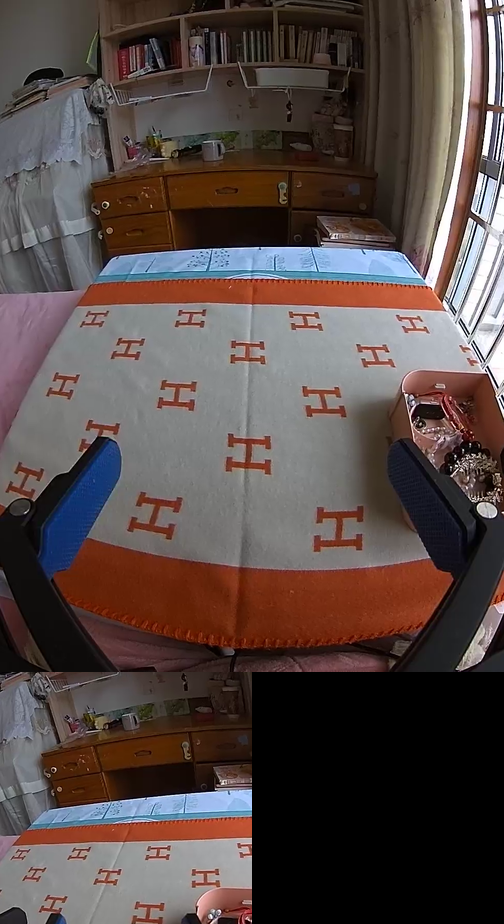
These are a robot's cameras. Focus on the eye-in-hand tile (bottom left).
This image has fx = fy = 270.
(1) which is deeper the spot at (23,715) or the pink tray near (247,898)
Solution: I think the spot at (23,715).
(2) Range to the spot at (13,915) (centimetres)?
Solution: About 13.4 centimetres.
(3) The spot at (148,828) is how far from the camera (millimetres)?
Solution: Looks like 582 millimetres.
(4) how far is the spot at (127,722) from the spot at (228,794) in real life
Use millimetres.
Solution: Approximately 915 millimetres.
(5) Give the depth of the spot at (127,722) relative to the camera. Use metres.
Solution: It's roughly 1.427 metres from the lens.
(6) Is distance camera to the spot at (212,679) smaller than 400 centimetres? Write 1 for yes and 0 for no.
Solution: 1
